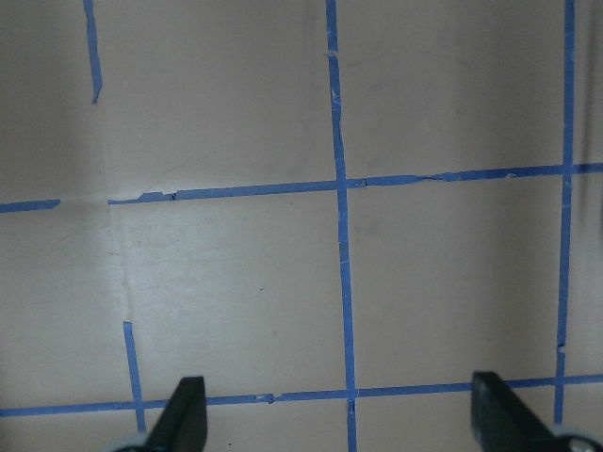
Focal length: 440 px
**Question:** i need the depth for the surface at (x=145, y=86)
**Answer:** ~44.8 cm.

**Question:** Checking: how far is the surface at (x=119, y=320) from my camera right now?
**Answer:** ~48.9 cm.

**Question:** The surface at (x=455, y=303) is how far from the camera?
**Answer:** ~48.2 cm.

**Question:** Checking: how far is the surface at (x=13, y=65) from my camera right now?
**Answer:** ~44.6 cm.

**Question:** How far is the surface at (x=335, y=310) from me, looking through this camera?
**Answer:** ~48.5 cm.

**Question:** What is the depth value of the surface at (x=327, y=115)?
**Answer:** ~45.1 cm.

**Question:** At what distance from the camera does the surface at (x=144, y=84) appear?
**Answer:** ~44.8 cm.

**Question:** Could you tell me how far apart the surface at (x=327, y=115) and the surface at (x=13, y=65) really are?
**Answer:** ~32.6 cm.

